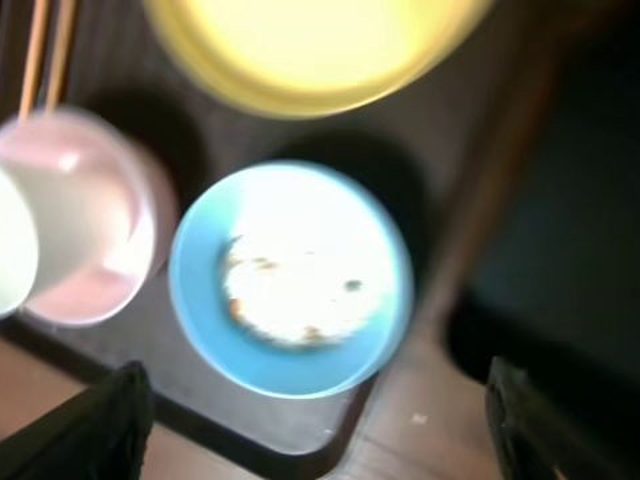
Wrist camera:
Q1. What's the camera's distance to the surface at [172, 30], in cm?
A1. 23.3

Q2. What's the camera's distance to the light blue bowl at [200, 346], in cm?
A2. 24.6

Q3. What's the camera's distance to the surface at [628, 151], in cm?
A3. 21.4

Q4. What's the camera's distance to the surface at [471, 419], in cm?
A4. 26.0

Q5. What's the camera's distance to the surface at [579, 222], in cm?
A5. 22.5

